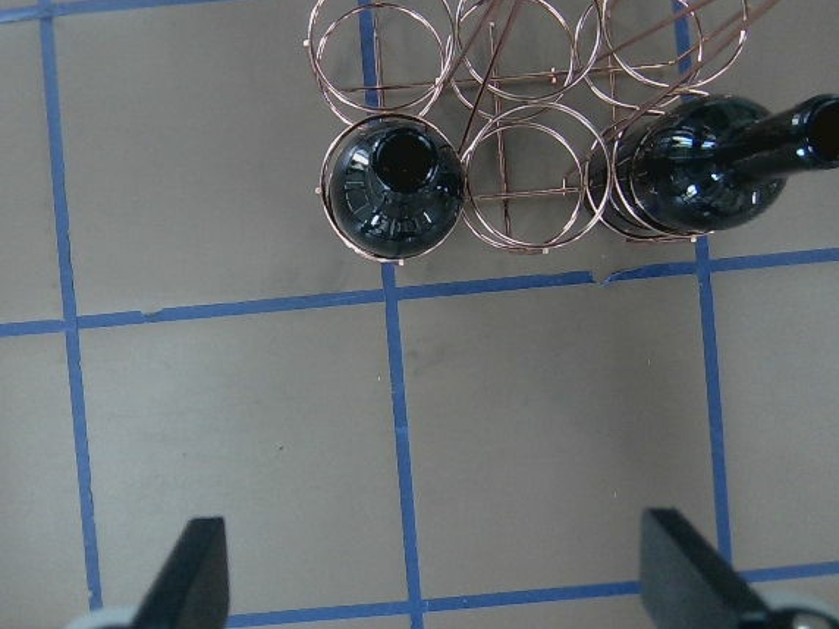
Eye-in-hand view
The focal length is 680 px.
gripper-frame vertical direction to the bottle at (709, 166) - Up
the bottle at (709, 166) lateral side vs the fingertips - Right
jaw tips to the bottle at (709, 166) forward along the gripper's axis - 187 mm
